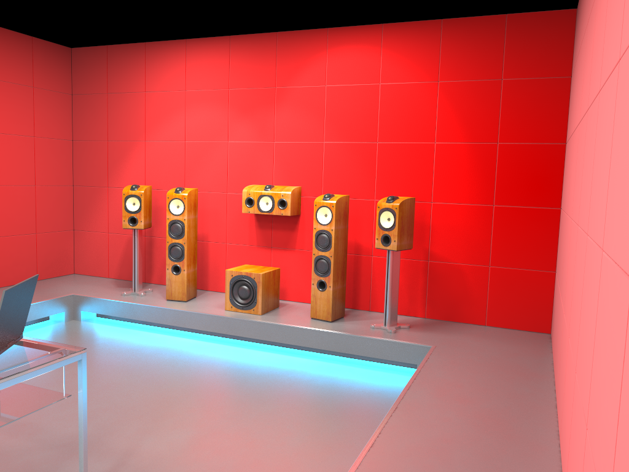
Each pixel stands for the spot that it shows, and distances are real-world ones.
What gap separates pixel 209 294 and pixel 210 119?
172 centimetres

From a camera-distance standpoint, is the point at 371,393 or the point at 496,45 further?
the point at 496,45

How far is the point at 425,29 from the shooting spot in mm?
4507

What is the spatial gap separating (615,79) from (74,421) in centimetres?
309

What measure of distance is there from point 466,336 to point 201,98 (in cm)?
335

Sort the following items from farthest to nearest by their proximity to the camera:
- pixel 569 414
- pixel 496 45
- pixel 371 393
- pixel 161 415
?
pixel 496 45
pixel 371 393
pixel 161 415
pixel 569 414

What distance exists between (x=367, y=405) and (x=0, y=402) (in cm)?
207

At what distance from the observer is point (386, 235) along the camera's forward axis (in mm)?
4218

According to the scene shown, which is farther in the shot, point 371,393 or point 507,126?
point 507,126

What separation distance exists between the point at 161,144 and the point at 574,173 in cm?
405

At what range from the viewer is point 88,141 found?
19.6 ft

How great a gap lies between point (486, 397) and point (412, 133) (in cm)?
239

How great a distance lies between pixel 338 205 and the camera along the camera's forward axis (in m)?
4.40

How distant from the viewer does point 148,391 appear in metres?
3.57

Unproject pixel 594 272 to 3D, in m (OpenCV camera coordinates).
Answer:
(0.84, 0.11, 1.63)

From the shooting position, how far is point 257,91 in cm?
514

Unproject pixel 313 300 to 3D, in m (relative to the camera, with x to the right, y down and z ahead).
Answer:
(-0.01, 0.53, 4.53)

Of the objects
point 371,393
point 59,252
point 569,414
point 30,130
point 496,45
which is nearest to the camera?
point 569,414

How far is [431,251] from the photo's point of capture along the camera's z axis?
464 centimetres

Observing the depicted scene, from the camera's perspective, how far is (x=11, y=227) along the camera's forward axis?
17.8ft

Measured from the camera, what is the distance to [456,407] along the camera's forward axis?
2.86 metres

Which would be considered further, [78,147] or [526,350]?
[78,147]

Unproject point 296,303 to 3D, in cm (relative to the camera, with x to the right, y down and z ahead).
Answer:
(-17, 63, 509)
